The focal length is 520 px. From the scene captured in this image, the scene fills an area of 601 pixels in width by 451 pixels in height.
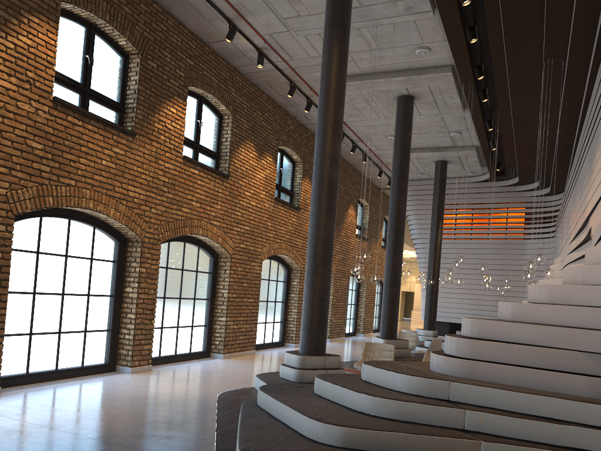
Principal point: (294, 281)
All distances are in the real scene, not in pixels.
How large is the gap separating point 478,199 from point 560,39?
1106 centimetres

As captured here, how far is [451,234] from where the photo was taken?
20279mm

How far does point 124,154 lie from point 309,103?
5452mm

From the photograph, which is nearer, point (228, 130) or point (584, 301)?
point (584, 301)

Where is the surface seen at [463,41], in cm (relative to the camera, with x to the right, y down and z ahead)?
(283, -401, 867)

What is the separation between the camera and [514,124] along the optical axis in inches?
467

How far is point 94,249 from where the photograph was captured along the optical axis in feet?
26.7

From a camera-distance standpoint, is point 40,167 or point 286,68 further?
point 286,68

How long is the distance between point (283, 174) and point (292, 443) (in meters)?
10.7

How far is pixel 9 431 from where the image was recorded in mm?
4983

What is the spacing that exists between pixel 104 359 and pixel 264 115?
6.81 m

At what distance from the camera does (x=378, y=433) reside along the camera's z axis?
3964 mm

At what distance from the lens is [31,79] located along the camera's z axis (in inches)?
258

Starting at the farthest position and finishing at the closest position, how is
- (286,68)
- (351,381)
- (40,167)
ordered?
(286,68) → (40,167) → (351,381)

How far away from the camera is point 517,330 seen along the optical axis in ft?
14.7

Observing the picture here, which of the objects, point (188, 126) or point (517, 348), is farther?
point (188, 126)

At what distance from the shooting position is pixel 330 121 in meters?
7.15

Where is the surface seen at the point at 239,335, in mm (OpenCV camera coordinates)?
(-1255, 1226, 11737)

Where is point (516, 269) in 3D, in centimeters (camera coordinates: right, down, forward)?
(751, -39, 1748)

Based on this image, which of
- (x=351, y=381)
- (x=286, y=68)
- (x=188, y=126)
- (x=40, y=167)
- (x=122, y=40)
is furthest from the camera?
(x=286, y=68)

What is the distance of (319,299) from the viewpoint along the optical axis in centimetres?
710

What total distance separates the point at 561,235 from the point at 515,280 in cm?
513

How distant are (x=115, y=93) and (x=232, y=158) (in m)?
3.19
